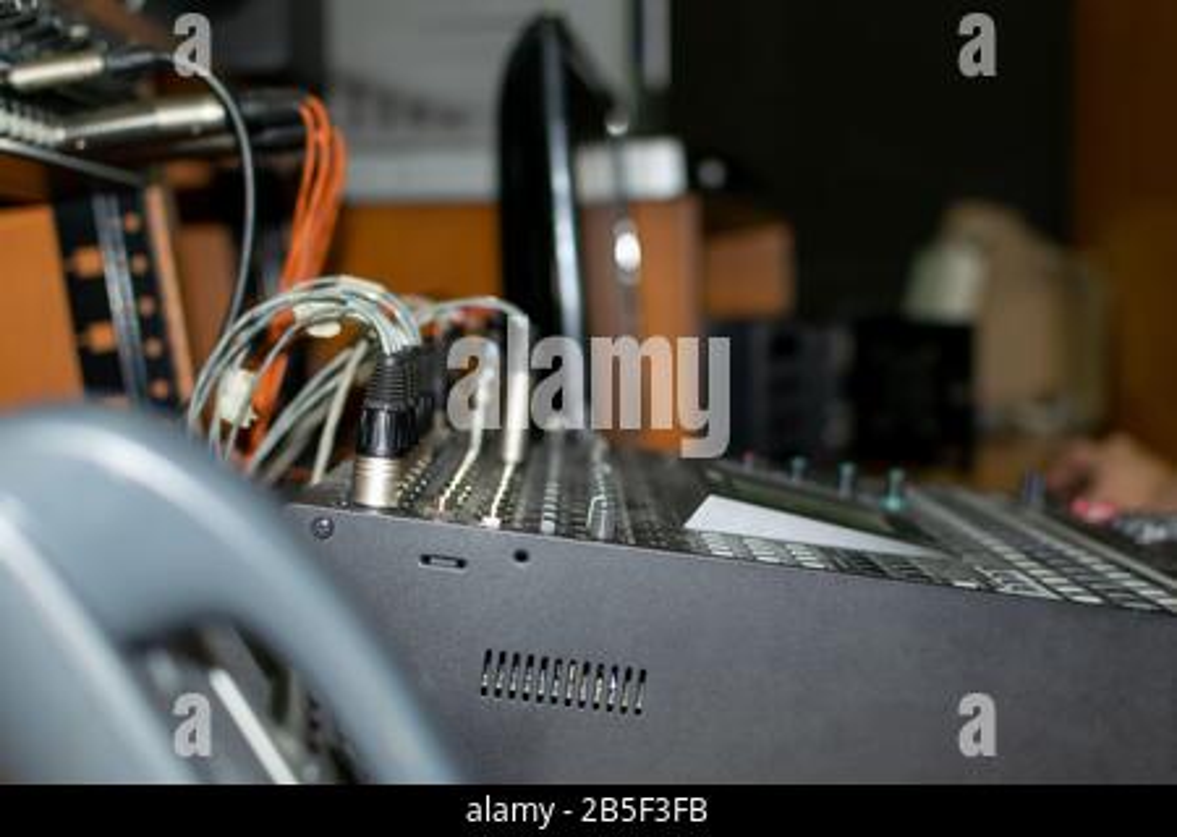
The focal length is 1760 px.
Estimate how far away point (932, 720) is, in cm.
65.0
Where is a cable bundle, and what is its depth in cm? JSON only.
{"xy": [307, 231], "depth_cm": 85.6}
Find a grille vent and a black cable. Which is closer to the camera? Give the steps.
Grille vent: at (563, 683), depth ≈ 65.8 cm
Black cable: at (244, 173), depth ≈ 86.2 cm
Comparison: 65.8 < 86.2
Answer: grille vent
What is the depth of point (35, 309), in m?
0.97
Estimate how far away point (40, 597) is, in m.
0.51
